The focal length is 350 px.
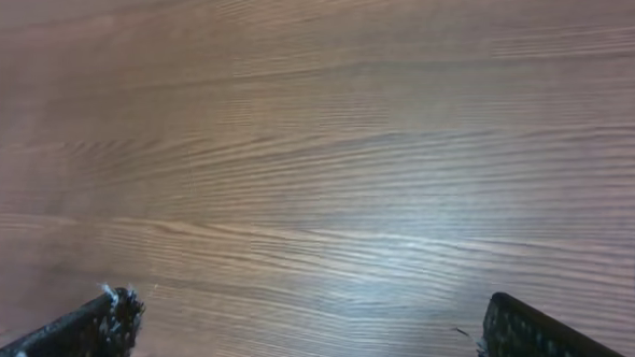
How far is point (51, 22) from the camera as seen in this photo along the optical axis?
26.63 inches

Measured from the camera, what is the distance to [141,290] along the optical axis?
1.483ft

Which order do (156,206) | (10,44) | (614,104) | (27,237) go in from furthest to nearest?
(10,44), (27,237), (156,206), (614,104)

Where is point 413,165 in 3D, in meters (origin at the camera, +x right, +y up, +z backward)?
(0.110, 0.015, -0.399)

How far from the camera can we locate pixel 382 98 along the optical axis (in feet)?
1.421

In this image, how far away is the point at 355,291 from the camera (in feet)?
1.239

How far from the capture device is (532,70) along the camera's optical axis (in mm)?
391

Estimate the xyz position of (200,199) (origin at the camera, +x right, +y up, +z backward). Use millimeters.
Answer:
(-156, -28, -465)

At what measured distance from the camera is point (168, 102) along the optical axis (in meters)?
0.531

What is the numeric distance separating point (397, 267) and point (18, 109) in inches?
28.11

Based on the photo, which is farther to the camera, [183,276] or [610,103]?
[183,276]

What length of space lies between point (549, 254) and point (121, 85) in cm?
63.8

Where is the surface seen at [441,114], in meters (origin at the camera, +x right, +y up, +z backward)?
(0.144, 0.074, -0.406)

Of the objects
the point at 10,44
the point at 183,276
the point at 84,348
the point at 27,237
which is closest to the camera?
the point at 84,348

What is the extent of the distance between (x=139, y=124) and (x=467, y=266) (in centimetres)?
49.5

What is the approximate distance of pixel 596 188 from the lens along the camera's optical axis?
0.341 m

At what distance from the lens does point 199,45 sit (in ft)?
1.791

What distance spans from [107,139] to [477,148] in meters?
0.532

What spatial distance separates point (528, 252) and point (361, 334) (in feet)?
0.617

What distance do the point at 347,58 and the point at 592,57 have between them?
10.81 inches

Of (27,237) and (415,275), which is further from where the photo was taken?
(27,237)

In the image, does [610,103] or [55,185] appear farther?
[55,185]

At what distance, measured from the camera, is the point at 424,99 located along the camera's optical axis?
1.369 feet
